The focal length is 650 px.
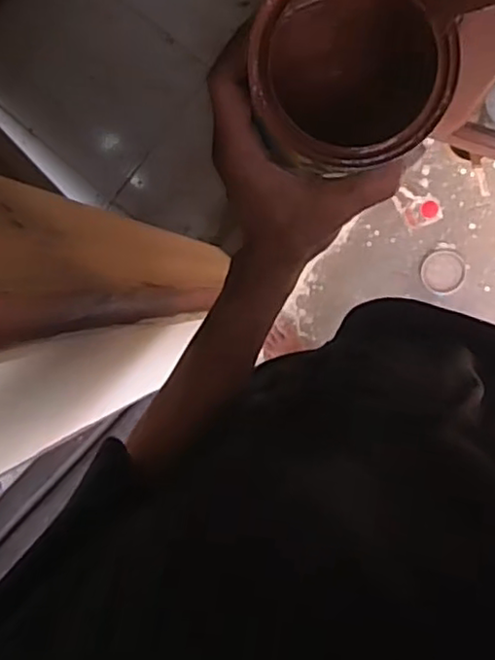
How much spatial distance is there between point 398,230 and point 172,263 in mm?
912

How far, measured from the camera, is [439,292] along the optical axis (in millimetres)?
1367

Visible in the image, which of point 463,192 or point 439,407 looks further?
point 463,192

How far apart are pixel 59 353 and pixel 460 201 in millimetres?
1131

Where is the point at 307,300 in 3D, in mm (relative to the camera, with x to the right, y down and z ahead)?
(130, -63, 1389)

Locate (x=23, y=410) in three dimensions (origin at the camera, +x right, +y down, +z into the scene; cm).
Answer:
(-14.2, 5.1, 41.6)

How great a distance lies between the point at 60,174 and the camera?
1.597 m

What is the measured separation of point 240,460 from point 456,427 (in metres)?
0.132

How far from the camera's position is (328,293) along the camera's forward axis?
138.8 cm

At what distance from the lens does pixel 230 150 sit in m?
0.381

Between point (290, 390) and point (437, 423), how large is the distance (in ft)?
0.432

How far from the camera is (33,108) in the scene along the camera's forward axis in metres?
1.622

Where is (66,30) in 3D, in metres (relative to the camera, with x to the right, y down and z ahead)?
(-0.458, -0.759, 1.630)

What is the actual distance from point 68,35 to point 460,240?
43.31 inches

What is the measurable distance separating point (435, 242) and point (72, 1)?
1090 mm

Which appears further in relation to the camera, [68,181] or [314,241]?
[68,181]

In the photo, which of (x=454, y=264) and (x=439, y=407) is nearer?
(x=439, y=407)

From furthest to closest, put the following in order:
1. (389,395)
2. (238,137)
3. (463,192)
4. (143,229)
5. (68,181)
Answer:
(68,181)
(463,192)
(143,229)
(389,395)
(238,137)

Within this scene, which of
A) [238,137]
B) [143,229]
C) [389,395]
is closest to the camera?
[238,137]

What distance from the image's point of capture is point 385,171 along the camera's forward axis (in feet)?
1.173

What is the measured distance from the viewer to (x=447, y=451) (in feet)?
1.156

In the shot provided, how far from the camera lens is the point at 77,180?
161.4 cm

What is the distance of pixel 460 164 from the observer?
1321 mm
